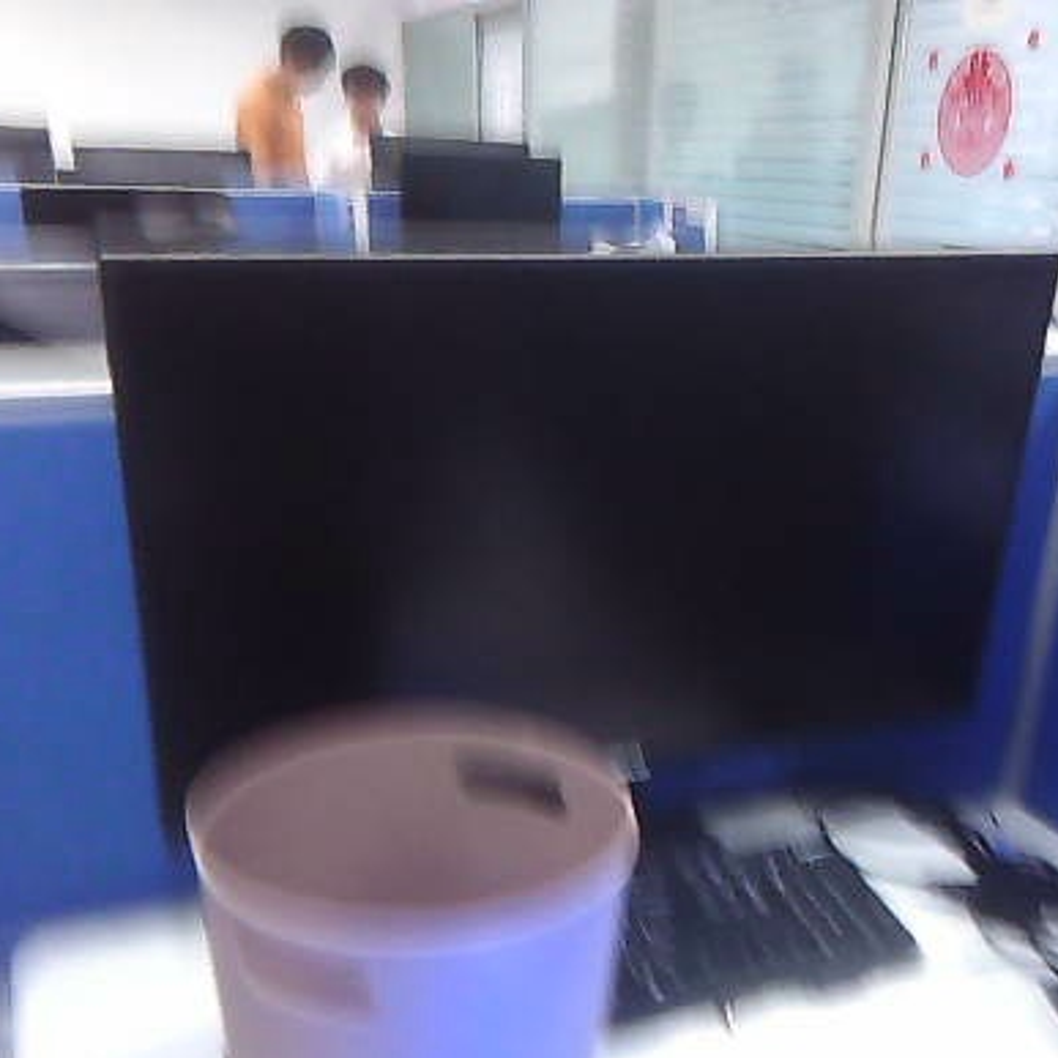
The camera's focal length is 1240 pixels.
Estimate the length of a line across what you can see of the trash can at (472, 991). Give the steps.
Actual span: about 17.2 cm
Edge pixels: (225, 1032), (614, 969)
Apparent span = sqrt((614 - 225)^2 + (1032 - 969)^2) = 394 px
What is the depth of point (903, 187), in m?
3.701
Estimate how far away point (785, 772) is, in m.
1.149
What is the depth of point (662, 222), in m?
3.514
